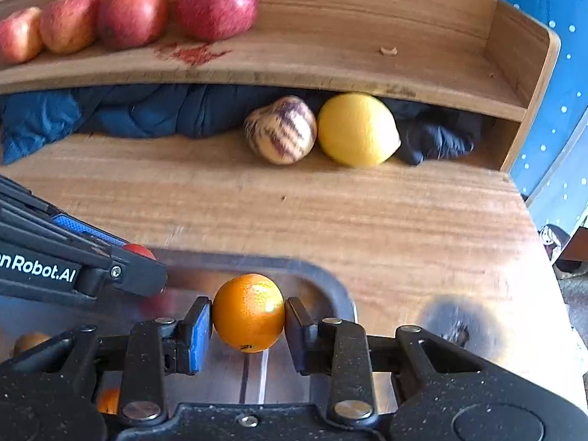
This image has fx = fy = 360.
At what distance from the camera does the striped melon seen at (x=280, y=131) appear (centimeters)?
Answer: Maybe 23.7 centimeters.
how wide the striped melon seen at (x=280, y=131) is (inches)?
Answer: Roughly 1.9 inches.
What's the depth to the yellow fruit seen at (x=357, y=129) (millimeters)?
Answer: Close to 236 millimeters.
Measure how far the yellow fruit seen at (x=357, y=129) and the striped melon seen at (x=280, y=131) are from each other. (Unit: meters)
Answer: Close to 0.054 meters.
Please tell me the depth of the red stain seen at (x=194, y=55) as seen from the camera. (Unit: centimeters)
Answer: I'd estimate 26.3 centimeters.
